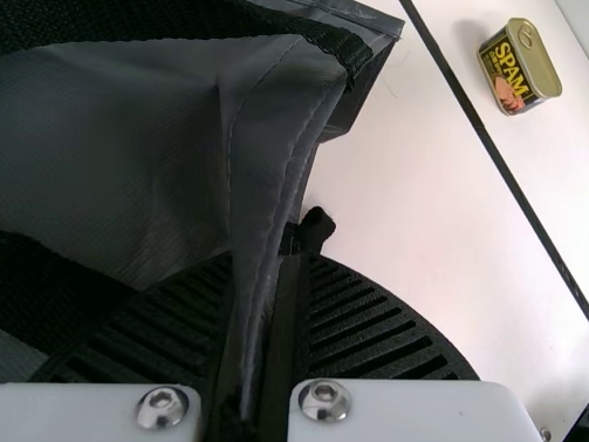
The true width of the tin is 6.4 cm.
